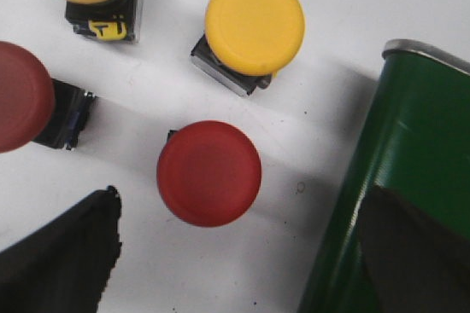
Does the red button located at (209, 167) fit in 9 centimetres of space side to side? yes
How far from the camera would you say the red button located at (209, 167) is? 15.2 centimetres
